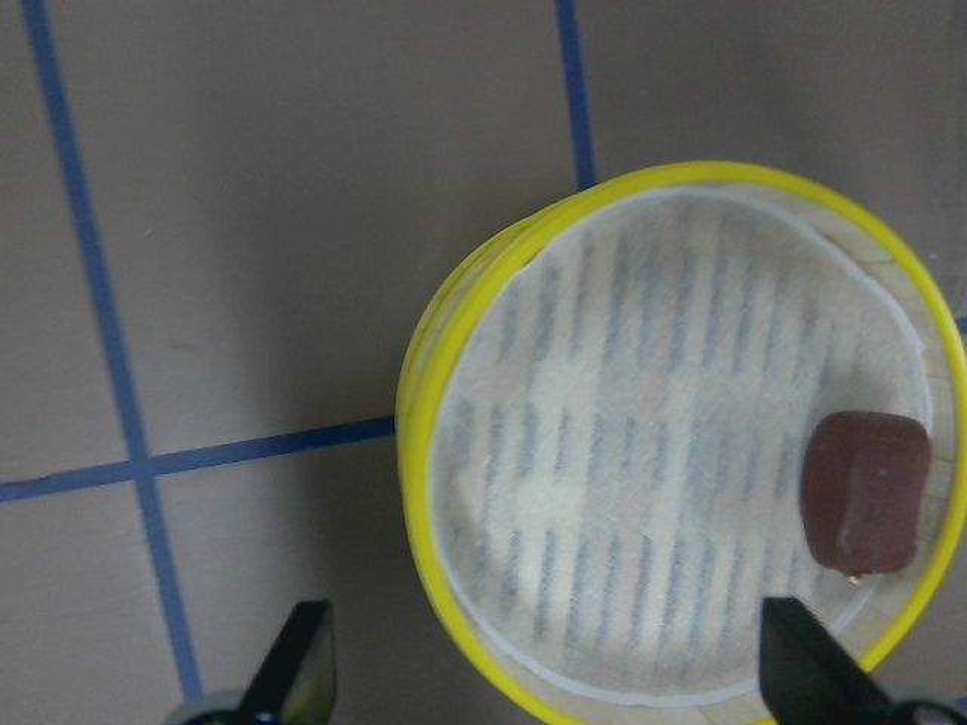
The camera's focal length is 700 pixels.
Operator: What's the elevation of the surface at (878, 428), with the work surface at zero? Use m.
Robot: About 0.123 m.
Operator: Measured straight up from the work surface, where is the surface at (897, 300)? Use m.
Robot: About 0.107 m.
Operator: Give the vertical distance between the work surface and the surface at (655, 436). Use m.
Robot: About 0.086 m.
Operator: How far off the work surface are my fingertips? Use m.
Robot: About 0.207 m.
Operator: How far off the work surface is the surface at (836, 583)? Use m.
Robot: About 0.093 m.
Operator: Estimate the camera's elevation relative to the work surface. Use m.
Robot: About 0.356 m.
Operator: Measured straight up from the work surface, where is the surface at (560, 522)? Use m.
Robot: About 0.088 m.
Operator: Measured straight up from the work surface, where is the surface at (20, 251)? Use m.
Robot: About 0.000 m.
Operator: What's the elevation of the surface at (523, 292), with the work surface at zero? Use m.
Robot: About 0.092 m.
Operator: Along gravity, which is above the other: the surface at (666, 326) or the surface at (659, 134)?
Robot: The surface at (666, 326).
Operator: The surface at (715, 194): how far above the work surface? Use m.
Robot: About 0.094 m.
